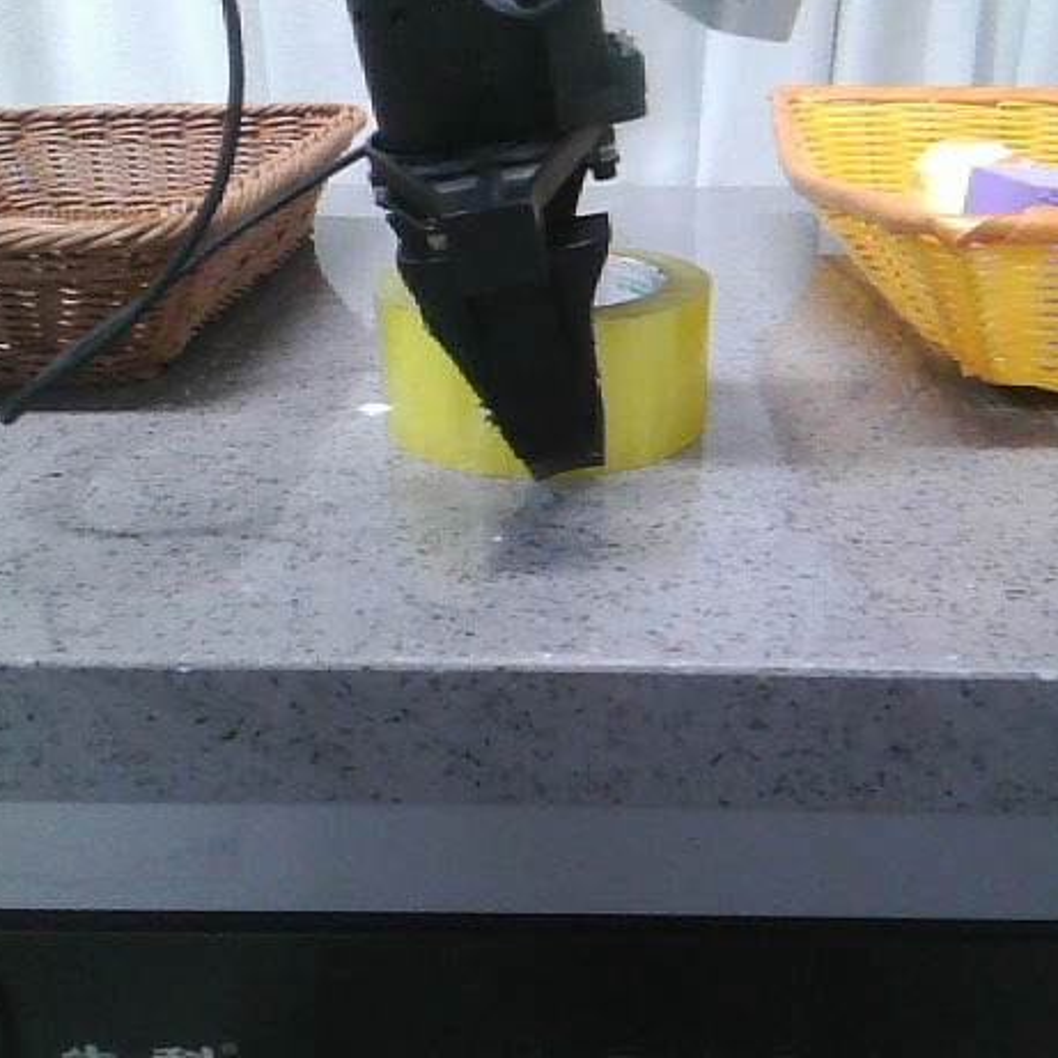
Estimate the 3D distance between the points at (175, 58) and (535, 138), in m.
0.655
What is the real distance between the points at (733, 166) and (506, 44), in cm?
58.5
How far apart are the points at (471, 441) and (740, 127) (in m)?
0.558
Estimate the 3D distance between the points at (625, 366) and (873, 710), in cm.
12.9
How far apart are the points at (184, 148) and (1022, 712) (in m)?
0.590
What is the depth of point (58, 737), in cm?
25.9
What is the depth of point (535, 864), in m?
0.295
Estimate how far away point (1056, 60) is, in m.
0.788
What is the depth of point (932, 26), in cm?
80.9
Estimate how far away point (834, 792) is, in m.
0.261
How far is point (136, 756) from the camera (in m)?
0.261
